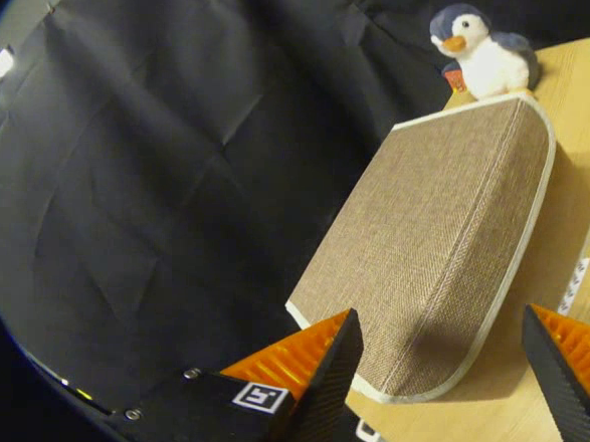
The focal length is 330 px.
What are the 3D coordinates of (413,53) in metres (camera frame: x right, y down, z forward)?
(0.321, -0.586, 0.839)

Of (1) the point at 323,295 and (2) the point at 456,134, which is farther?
(1) the point at 323,295

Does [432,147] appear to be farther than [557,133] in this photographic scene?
No

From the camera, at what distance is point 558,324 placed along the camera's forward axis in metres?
0.095

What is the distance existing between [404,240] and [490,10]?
0.724 metres

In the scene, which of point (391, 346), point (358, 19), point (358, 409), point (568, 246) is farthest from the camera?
point (358, 19)

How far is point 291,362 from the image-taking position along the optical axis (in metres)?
0.113

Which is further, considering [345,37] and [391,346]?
[345,37]

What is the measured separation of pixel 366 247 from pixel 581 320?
0.728ft

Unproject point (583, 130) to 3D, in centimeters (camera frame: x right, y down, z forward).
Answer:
(35.8, -13.1, 28.5)

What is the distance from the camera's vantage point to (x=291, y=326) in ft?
3.287

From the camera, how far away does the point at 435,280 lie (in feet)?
0.614

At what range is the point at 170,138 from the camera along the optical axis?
0.892 meters

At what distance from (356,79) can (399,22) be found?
0.801 ft

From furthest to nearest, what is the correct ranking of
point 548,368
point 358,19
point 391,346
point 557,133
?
point 358,19
point 557,133
point 391,346
point 548,368

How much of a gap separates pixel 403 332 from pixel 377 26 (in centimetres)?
98.1

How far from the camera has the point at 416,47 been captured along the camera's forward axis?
815 millimetres

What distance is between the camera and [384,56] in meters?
0.863

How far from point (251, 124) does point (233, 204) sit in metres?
0.258

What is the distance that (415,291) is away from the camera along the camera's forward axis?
0.651 ft

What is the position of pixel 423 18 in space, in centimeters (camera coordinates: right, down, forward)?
(30.6, -65.9, 71.8)

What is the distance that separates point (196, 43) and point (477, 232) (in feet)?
3.346

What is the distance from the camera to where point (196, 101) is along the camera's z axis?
0.891 meters
